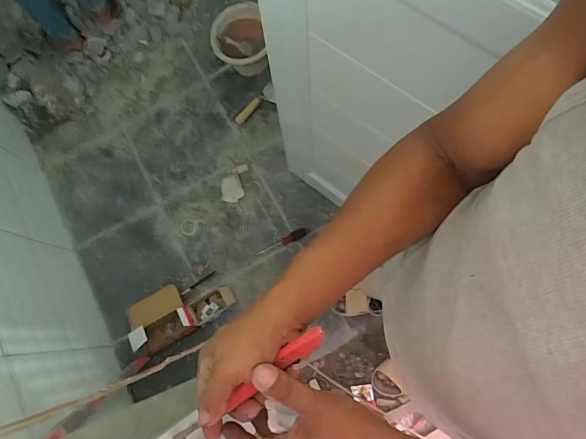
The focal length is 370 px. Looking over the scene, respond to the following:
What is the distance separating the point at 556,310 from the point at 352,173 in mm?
854

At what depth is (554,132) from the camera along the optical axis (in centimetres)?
21.5

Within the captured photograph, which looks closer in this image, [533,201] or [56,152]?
[533,201]

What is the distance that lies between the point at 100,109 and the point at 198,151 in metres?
0.479

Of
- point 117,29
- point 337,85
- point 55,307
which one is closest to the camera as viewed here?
point 337,85

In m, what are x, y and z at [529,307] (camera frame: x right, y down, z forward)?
(0.138, 0.052, 0.220)

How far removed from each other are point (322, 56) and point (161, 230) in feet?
3.226

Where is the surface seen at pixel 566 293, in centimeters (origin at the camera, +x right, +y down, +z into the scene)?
(14.5, 4.0, 20.1)

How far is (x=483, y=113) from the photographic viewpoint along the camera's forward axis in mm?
303

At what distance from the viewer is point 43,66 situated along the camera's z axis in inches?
59.18

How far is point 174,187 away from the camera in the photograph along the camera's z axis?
1.454 m

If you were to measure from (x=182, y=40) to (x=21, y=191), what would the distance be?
0.913m

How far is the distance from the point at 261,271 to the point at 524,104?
1.128m

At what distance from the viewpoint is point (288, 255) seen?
134.5cm

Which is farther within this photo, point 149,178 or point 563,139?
point 149,178

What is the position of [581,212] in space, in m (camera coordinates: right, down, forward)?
(0.144, -0.003, 0.192)

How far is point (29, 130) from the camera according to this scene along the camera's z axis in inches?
59.77

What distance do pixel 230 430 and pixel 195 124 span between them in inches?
50.72

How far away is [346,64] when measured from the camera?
2.293 feet

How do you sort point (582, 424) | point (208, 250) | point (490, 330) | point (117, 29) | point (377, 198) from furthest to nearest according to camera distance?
point (117, 29)
point (208, 250)
point (377, 198)
point (490, 330)
point (582, 424)

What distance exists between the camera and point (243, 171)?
1.454 metres

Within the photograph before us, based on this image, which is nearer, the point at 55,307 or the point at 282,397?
the point at 282,397

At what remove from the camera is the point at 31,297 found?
1049 millimetres
